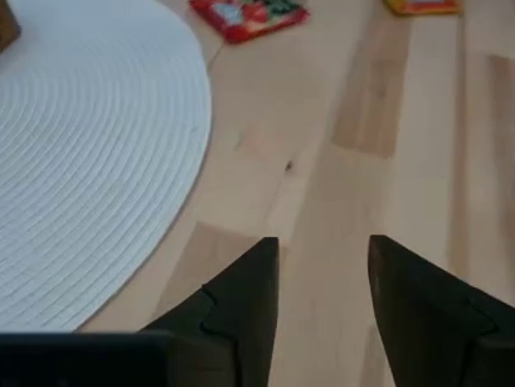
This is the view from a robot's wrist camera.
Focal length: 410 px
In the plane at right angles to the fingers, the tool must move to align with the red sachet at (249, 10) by 4.4 centimeters left and 7.6 centimeters up.
